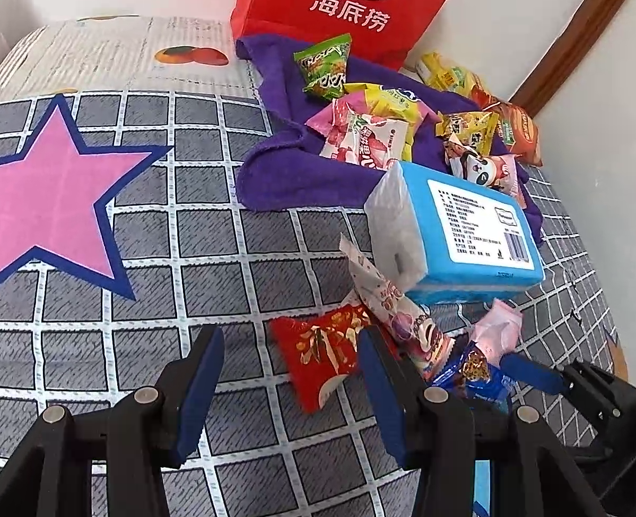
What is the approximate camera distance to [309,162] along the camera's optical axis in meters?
0.214

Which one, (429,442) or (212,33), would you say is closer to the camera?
(429,442)

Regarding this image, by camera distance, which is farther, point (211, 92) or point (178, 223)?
point (211, 92)

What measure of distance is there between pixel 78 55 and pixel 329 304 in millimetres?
355

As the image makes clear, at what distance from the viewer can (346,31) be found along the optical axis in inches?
12.49

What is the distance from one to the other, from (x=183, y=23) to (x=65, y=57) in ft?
0.545

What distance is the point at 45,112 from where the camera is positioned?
0.580 feet

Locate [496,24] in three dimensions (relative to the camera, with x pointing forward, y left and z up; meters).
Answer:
(0.446, -0.365, 0.450)

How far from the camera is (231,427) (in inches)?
5.89

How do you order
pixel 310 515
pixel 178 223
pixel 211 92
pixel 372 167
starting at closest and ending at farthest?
1. pixel 310 515
2. pixel 178 223
3. pixel 372 167
4. pixel 211 92

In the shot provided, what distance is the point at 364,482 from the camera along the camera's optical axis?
156 mm

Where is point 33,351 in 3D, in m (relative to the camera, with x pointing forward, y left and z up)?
(0.118, 0.148, -0.051)

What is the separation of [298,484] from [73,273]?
17.3 cm

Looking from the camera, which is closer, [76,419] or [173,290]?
[76,419]

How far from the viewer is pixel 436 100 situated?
40.0 centimetres

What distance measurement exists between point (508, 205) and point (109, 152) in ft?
1.097

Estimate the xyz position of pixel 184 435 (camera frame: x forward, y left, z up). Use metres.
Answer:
(0.067, 0.032, -0.044)

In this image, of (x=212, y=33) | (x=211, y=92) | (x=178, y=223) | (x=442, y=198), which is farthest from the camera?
(x=212, y=33)

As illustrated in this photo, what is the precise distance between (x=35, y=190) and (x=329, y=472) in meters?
0.258

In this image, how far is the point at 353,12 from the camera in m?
0.294

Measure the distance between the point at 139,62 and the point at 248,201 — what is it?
0.213 metres

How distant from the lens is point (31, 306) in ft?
0.417

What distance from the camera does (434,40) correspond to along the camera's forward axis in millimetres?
471
